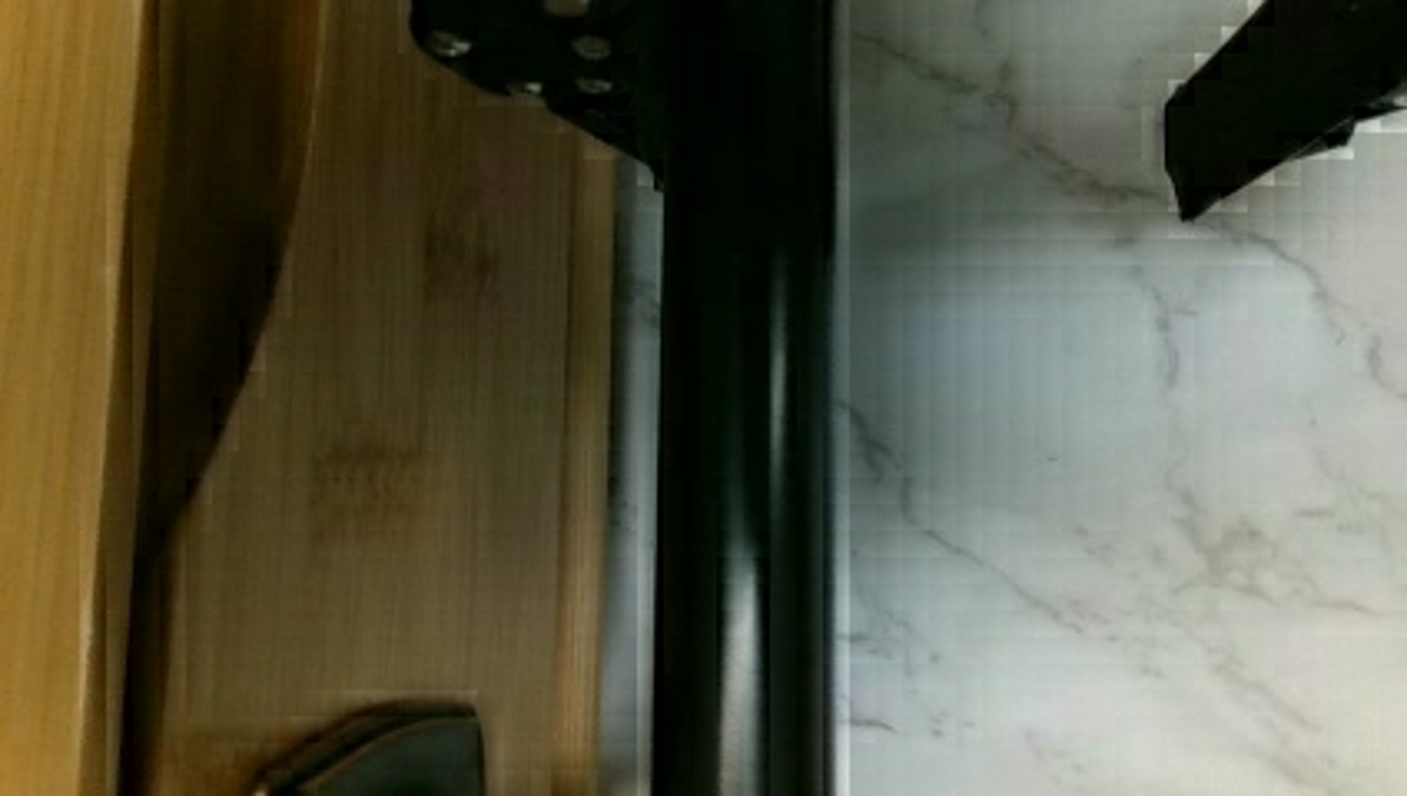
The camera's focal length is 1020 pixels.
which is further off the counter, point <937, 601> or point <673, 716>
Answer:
Point <673, 716>.
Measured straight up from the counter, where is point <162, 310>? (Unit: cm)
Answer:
12.7 cm.
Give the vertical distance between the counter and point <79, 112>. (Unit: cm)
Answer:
13.2 cm.
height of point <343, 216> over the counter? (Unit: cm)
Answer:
9.7 cm.
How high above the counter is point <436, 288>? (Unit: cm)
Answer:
7.4 cm.
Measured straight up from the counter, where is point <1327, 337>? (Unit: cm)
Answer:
0.0 cm.
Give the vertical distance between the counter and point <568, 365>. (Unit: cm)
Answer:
2.8 cm.
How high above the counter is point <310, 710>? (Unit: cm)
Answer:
9.8 cm.
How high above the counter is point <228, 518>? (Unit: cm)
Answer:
11.4 cm.
